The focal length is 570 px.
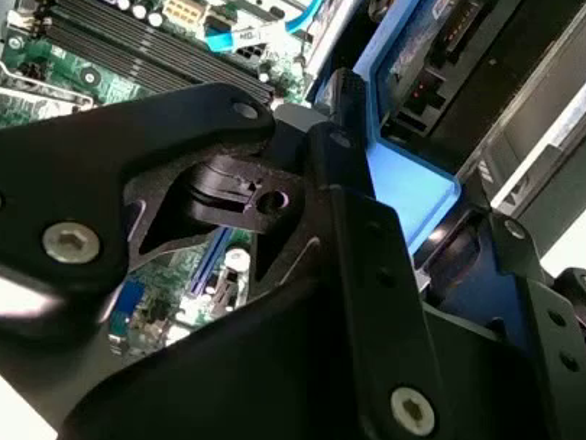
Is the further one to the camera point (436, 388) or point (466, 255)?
point (466, 255)

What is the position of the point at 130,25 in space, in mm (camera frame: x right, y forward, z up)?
(-88, 313, 106)

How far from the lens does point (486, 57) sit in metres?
0.132

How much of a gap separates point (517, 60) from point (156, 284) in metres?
0.347

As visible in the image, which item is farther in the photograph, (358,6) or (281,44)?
(281,44)

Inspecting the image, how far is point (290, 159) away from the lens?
11.4 centimetres

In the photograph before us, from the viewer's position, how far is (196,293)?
426 millimetres

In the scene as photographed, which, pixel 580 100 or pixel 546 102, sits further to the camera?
pixel 546 102

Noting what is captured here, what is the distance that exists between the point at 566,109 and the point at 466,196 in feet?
0.206

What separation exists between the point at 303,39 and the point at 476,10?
0.190 metres

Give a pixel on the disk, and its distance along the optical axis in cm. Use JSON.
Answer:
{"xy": [410, 196], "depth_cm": 13.7}

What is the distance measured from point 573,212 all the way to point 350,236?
0.130 metres

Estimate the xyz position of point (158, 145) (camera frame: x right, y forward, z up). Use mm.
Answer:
(-21, 91, 12)

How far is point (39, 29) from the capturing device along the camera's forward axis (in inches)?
12.41

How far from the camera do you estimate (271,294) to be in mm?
84

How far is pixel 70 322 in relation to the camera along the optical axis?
0.069 meters

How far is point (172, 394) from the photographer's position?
2.55 inches

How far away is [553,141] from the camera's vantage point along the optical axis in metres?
0.178
